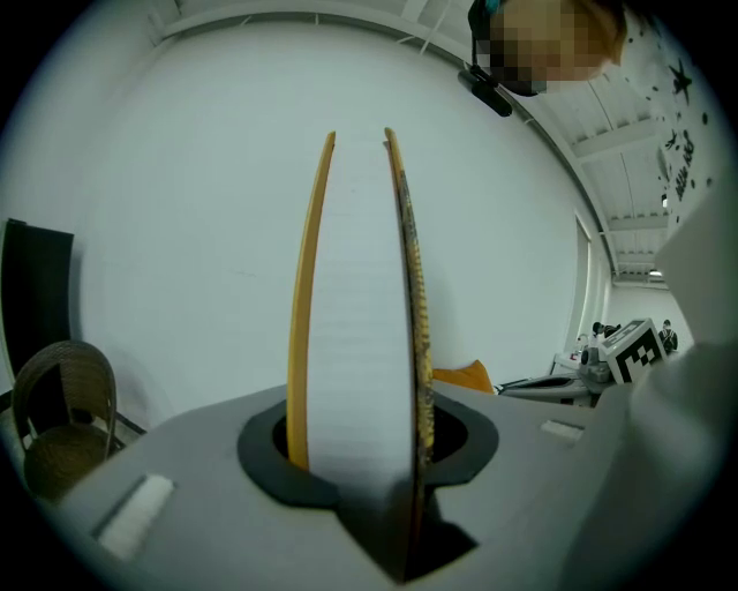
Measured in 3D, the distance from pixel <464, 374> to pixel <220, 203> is 41 in.
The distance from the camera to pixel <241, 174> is 16 in.
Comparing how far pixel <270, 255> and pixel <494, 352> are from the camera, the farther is pixel <494, 352>.
